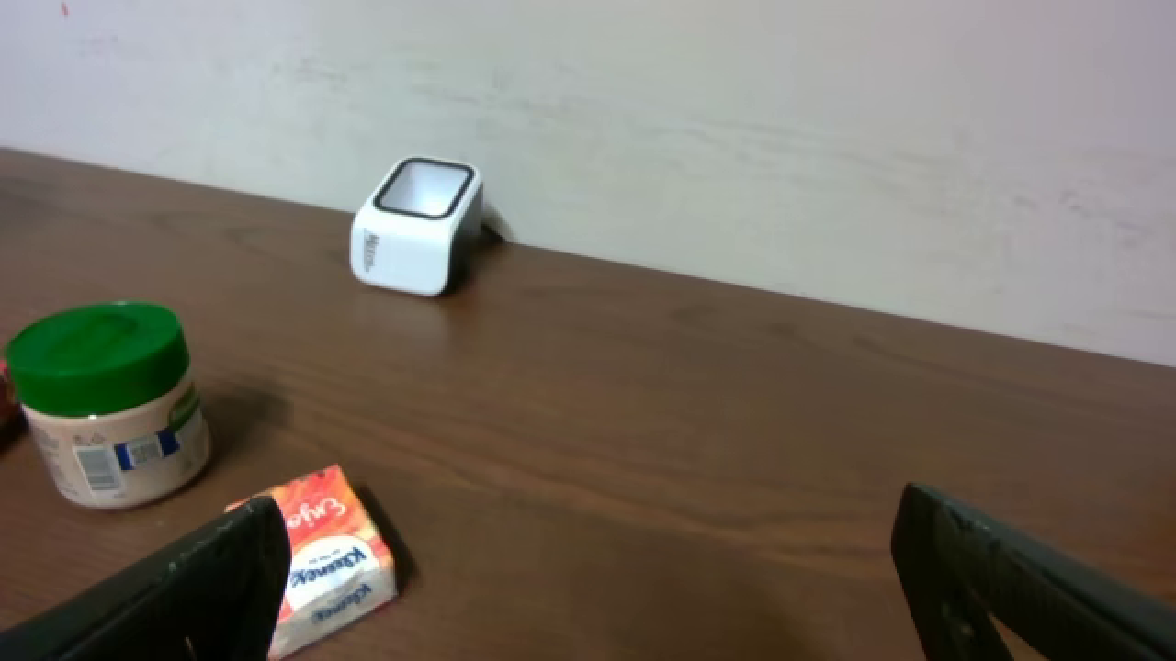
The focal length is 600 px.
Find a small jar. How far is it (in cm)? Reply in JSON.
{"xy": [100, 358], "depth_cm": 25.6}
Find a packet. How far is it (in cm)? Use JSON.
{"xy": [340, 584], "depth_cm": 23.7}
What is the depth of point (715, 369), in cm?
46.1
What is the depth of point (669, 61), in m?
0.527
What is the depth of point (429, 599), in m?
0.265
